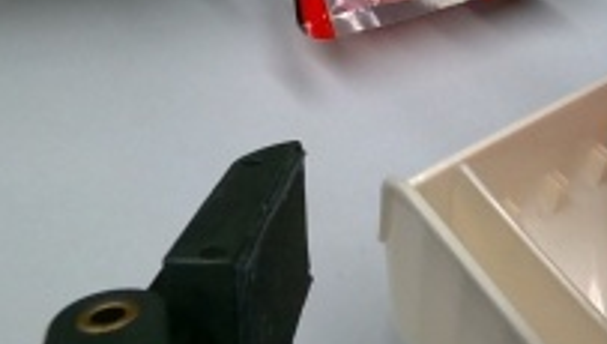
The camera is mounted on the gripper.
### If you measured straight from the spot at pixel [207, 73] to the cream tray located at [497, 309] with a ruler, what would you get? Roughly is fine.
About 22 cm apart.

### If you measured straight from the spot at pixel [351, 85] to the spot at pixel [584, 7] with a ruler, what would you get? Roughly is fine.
About 14 cm apart.

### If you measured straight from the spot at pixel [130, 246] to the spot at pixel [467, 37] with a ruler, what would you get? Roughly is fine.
About 19 cm apart.

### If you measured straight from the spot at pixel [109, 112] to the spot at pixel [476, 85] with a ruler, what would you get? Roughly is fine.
About 17 cm apart.

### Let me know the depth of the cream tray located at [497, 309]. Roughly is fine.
Depth: 13 cm.

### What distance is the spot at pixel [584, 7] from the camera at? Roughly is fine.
Its depth is about 34 cm.

